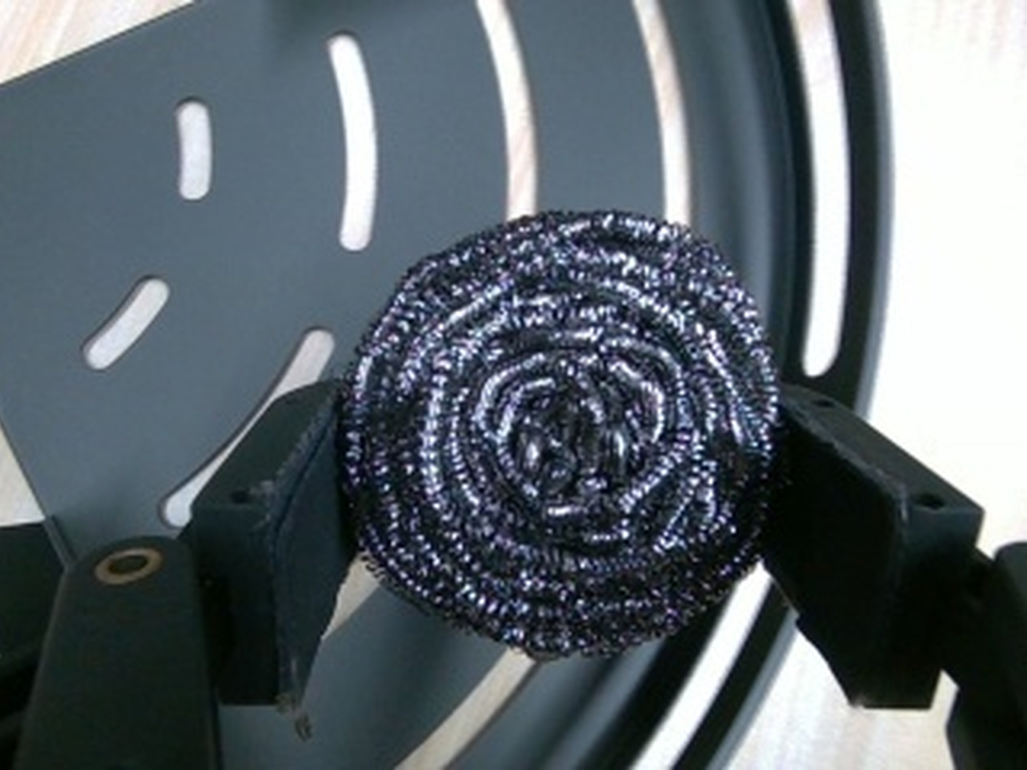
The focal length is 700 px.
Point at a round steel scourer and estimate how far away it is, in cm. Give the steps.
Location: (560, 393)
Endpoints: (558, 213), (558, 652)
Size in pixels = 652 - 213 = 439 px
Real size ≈ 4.7 cm
Depth = focal length · real size / size in pixels = 700 · 4.7 / 439 = 7.5 cm
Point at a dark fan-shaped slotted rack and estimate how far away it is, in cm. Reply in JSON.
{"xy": [49, 216], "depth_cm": 16.5}
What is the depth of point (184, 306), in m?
0.165
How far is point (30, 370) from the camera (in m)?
0.160
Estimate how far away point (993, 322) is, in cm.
18.3
